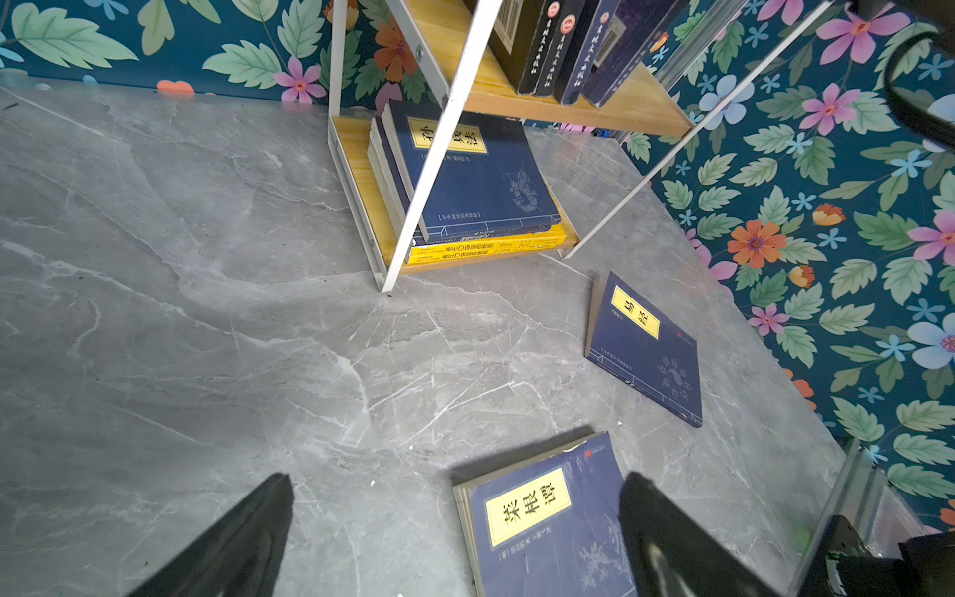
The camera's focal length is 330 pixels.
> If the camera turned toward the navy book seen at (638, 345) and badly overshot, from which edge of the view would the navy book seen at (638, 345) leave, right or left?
left
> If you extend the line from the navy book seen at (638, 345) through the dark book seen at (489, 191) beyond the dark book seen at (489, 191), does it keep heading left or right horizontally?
left
